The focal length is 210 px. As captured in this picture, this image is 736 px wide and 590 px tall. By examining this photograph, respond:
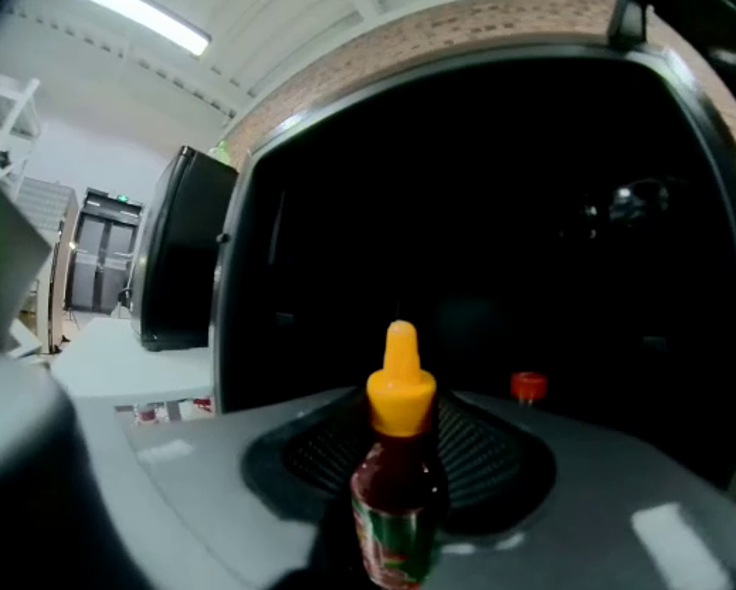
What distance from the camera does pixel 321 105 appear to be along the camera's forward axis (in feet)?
0.45

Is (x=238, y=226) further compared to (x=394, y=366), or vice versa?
(x=238, y=226)

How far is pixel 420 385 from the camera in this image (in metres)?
0.09

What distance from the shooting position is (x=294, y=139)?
154 mm

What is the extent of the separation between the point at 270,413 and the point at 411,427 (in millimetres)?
65

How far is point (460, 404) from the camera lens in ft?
0.26

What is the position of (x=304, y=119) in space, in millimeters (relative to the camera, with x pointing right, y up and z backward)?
(-57, 143, -146)

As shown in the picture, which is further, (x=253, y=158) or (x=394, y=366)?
(x=253, y=158)

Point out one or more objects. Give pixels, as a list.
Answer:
- open fridge (539, 189)
- sauce bottle (397, 492)

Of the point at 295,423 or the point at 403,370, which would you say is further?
the point at 403,370

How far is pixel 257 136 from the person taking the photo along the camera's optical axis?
119.1 centimetres

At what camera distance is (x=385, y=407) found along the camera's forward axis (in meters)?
0.09

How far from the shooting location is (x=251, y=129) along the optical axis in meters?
1.30

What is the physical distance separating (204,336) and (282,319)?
44.2 centimetres

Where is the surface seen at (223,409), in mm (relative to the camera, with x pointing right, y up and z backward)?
(-134, -103, -168)

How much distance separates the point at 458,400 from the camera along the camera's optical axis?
0.08 m

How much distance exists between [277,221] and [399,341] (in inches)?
7.28

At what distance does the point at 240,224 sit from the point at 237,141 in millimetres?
2007
